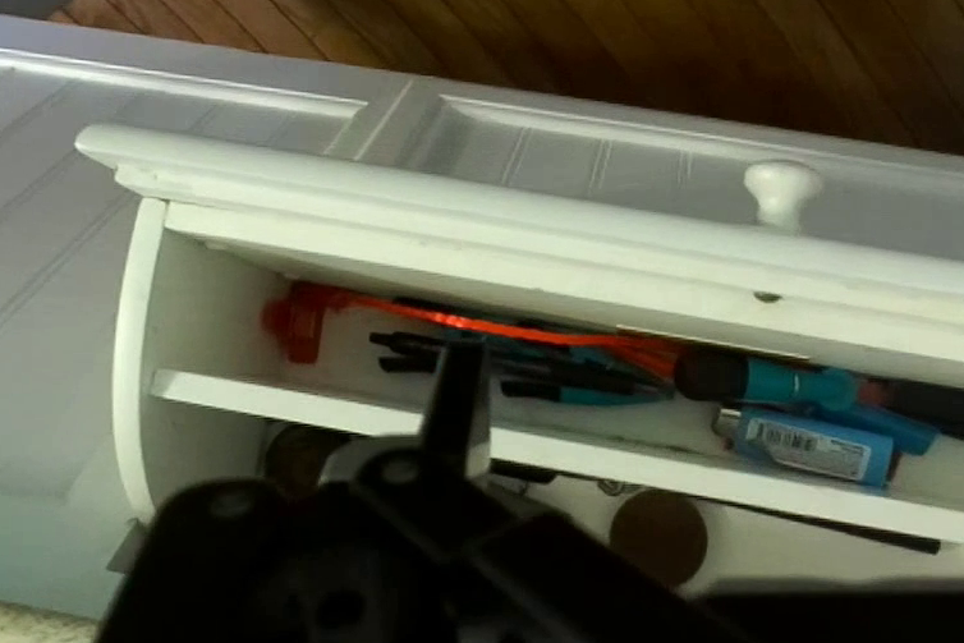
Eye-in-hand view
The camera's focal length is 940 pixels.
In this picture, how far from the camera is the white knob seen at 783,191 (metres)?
The white knob seen at 783,191 sits about 0.338 m away.
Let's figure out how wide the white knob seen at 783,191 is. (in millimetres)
roughly 23 mm
